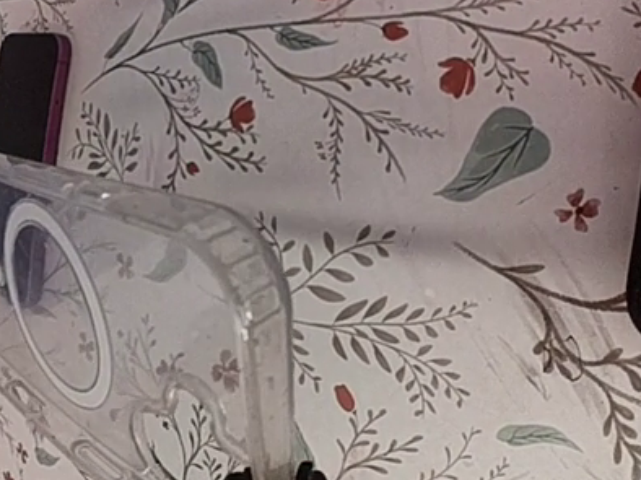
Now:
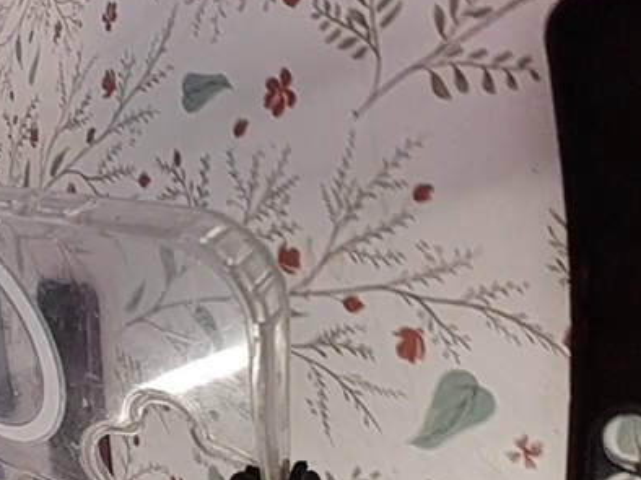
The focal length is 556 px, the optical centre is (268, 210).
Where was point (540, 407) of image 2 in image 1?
[601, 158]
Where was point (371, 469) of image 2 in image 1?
[385, 228]
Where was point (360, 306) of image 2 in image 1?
[403, 34]
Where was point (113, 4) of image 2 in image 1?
out of view
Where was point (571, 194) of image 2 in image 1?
out of view
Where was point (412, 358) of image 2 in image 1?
[458, 93]
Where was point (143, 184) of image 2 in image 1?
out of view
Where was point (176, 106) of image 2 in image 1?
out of view
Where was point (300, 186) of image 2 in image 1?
out of view
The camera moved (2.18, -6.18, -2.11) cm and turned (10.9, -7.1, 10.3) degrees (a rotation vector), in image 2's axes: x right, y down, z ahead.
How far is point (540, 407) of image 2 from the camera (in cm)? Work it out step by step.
Match in image 1: (601, 158)
Lens distortion: too large to triangulate
Estimated depth ≈ 13.5 cm
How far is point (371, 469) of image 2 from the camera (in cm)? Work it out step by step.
Match in image 1: (385, 228)
Lens distortion: too large to triangulate
Estimated depth ≈ 17.5 cm
